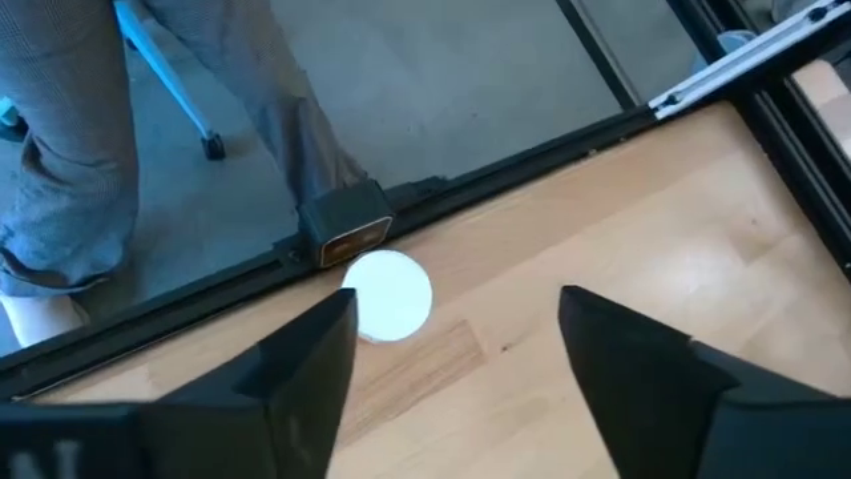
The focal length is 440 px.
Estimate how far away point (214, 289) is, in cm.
25.9
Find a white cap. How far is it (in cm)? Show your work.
Location: (388, 280)
Edge pixels: (375, 252), (405, 337)
Span in pixels = sqrt((405 - 375)^2 + (337 - 252)^2) = 90 px
Physical span: about 4.6 cm
Distance = focal length * physical span / span in pixels = 440 * 4.6 / 90 = 22.5 cm
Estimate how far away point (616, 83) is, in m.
1.66
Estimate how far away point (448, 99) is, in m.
1.42
